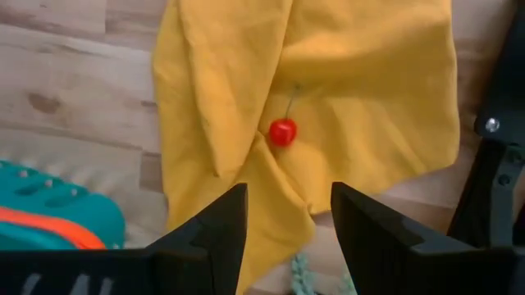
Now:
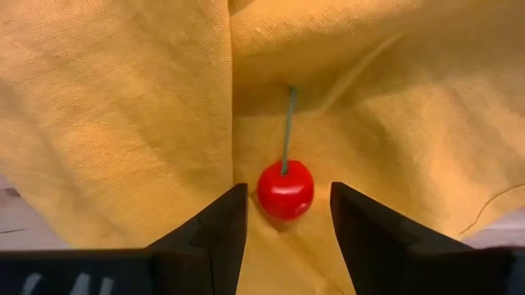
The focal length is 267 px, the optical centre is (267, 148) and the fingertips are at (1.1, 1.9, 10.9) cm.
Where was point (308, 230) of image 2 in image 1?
[289, 161]
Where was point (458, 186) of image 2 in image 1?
[368, 156]
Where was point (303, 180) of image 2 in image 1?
[293, 127]
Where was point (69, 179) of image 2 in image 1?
[189, 95]
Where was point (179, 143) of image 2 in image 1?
[243, 93]
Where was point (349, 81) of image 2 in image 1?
[324, 88]
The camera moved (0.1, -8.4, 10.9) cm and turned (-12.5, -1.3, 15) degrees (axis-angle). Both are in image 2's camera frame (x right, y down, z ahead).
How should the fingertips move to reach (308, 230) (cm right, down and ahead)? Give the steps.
Match in image 1: (289, 161)
Lens distortion: small
Without the rotation = (289, 161) rotated by (12.5, 1.3, -15) degrees = (290, 96)
Disparity in y = 96 - 230 = -134 px
Pixels from centre = 96 - 148 = -52 px
Depth = (focal length * move down - pixels from centre * move ahead) / disparity = (267 * (-8.4) - (-52) * 10.9) / (-134) = (-2242.8 - (-566.8)) / (-134) = -1676 / (-134) = 12.5 cm
Right of the camera = (x - centre x) * depth / focal length = (308 - 267) * 12.5 / 267 = 1.9 cm
Down from the camera = (y - centre y) * depth / focal length = (230 - 148) * 12.5 / 267 = 3.8 cm
Offset = (right, down, depth) - fingertips = (1.9, 3.8, 12.5) - (1.1, 1.9, 10.9) = (0.8, 1.9, 1.6) cm
Between the fingers? no
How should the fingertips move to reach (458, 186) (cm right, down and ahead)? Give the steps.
Match in image 1: (368, 156)
Lens distortion: small
Without the rotation = (368, 156) rotated by (12.5, 1.3, -15) degrees = (369, 69)
Disparity in y = 69 - 186 = -117 px
Pixels from centre = 69 - 148 = -79 px
Depth = (focal length * move down - pixels from centre * move ahead) / disparity = (267 * (-8.4) - (-79) * 10.9) / (-117) = (-2242.8 - (-861.1)) / (-117) = -1381.7 / (-117) = 11.8 cm
Right of the camera ≈ 8.6 cm
Down from the camera ≈ 1.7 cm
Offset = (right, down, depth) - fingertips = (8.6, 1.7, 11.8) - (1.1, 1.9, 10.9) = (7.5, -0.2, 0.9) cm
Between the fingers? no
